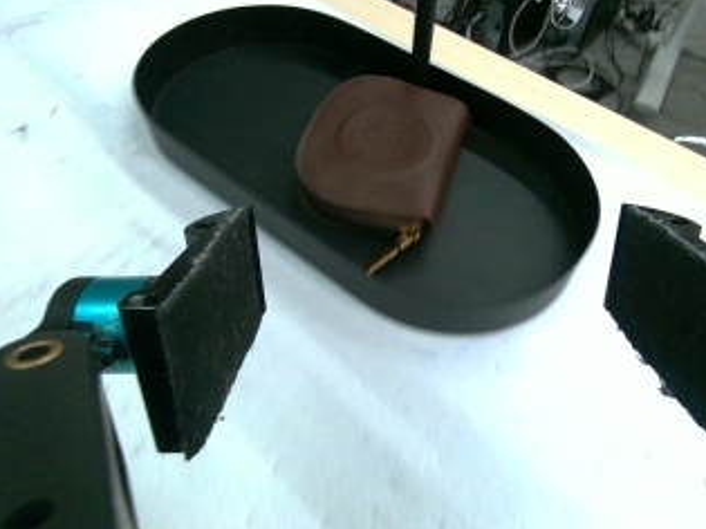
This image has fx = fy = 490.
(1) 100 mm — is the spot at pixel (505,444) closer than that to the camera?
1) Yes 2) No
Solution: 2
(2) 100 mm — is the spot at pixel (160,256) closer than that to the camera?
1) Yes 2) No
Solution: 2
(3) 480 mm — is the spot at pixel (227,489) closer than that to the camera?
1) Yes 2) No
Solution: 1
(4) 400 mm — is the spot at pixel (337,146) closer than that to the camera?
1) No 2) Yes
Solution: 2
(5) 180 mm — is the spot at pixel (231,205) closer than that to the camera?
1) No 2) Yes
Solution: 1
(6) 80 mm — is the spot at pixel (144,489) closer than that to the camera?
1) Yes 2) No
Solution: 2
